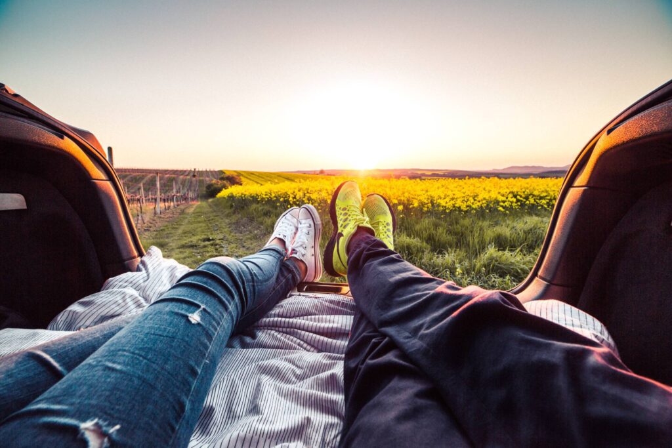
The white canvas sneaker at pixel column 308, row 242 is at a depth of 91.1 cm.
Out of the neon yellow running shoe at pixel column 343, row 226 and the spot at pixel column 501, row 375, the one further from the camera is the neon yellow running shoe at pixel column 343, row 226.
The estimated distance from the neon yellow running shoe at pixel column 343, row 226 to the white canvas sneaker at pixel column 308, row 242 is 12.0 cm.
The distance between the camera and the spot at pixel column 668, row 112 comes out to 46.2 cm.
Measured from the camera, the farther of the spot at pixel column 110, row 265 and the spot at pixel column 650, row 301 is the spot at pixel column 110, row 265.
